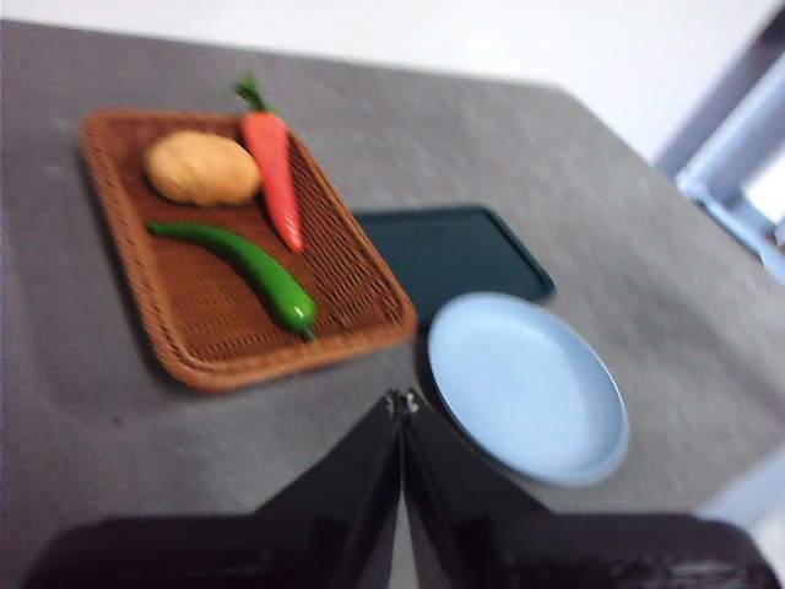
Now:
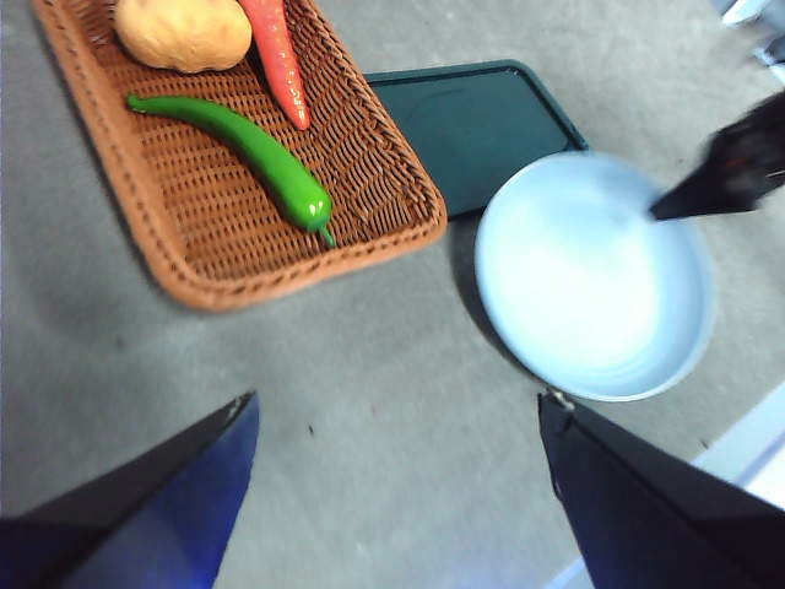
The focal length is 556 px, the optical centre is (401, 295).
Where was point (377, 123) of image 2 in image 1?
[359, 246]
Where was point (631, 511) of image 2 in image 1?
on the gripper
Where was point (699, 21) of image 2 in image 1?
[645, 180]
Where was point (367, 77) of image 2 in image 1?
[353, 212]
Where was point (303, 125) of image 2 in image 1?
[297, 249]
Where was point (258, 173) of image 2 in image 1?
[253, 283]
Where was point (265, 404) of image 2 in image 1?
[243, 482]
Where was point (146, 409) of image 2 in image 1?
[134, 482]
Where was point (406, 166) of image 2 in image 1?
[381, 279]
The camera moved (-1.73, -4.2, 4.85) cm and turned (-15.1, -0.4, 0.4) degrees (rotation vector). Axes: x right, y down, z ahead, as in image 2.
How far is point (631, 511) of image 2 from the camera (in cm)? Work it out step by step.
Same point in image 1: it moves with the camera, so can't triangulate
Estimated depth ≈ 9.2 cm
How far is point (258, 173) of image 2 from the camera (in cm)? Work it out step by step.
Same point in image 1: (253, 283)
Lens distortion: small
With the camera's turn undone = (253, 283) rotated by (15.1, 0.4, -0.4) degrees = (251, 133)
Parallax in y = 133 − 173 = -40 px
Pixels from centre = 133 − 295 = -162 px
Depth = (focal length × move down − pixels from centre × move ahead) ÷ parallax = (556 × (-4.2) − (-162) × 4.85) ÷ (-40) = (-2335.2 − (-785.7)) ÷ (-40) = -1549.5 ÷ (-40) = 38.7 cm
